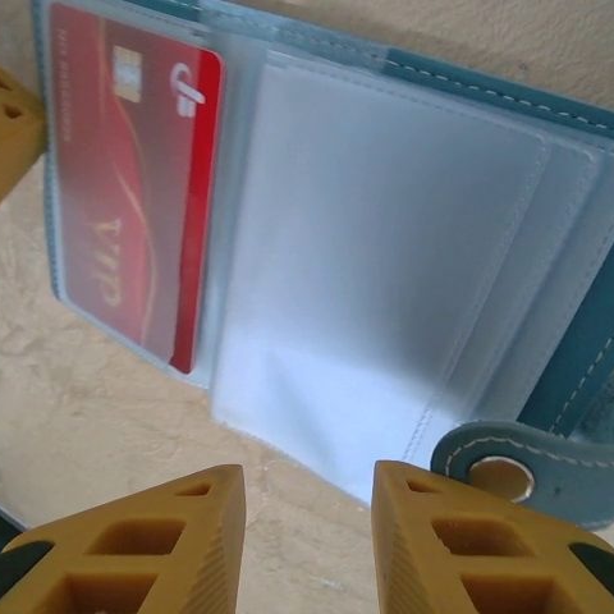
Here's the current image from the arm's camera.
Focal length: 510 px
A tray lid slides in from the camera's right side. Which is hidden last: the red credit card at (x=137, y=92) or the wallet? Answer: The red credit card
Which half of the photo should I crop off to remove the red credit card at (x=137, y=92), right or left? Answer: Left
